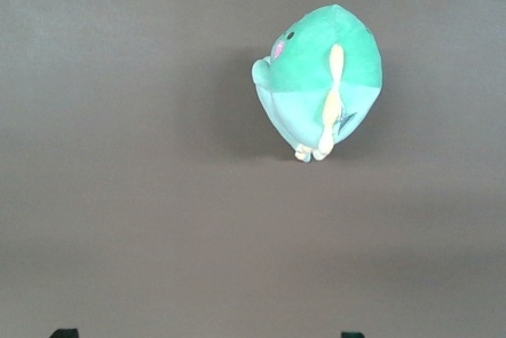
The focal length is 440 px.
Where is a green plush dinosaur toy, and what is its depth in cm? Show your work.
Location: (317, 81)
Edges: (281, 36), (359, 123)
Size in the image = sqrt((359 - 281)**2 + (123 - 36)**2) = 117 px
Physical size ~ 10.9 cm
Depth = focal length * physical size / size in the image = 440 * 10.9 / 117 = 41.0 cm
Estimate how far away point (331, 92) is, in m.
0.382
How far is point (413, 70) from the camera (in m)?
0.542
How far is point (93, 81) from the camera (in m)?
0.554
